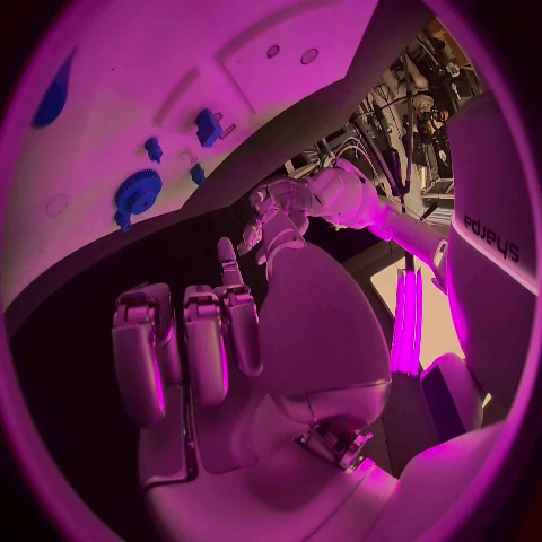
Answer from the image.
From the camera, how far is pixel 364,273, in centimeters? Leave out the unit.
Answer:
238.7
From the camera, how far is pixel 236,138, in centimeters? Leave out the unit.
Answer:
19.6
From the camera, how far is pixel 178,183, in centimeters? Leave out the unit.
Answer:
21.1
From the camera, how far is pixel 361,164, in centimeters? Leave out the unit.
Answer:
103.2
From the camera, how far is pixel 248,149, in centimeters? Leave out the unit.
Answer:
28.0
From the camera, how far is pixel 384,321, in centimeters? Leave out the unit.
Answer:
153.7
